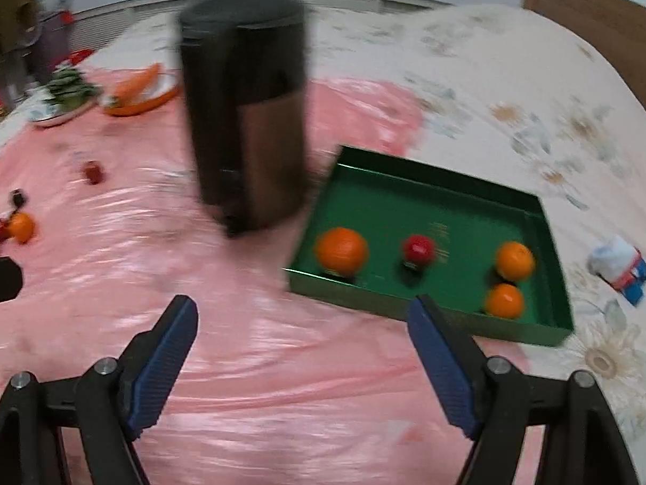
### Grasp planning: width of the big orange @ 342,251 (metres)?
0.046 m

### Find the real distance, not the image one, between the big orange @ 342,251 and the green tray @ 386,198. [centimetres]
14.1 cm

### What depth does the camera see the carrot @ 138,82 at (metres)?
0.576 m

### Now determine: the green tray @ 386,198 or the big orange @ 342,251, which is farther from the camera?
the green tray

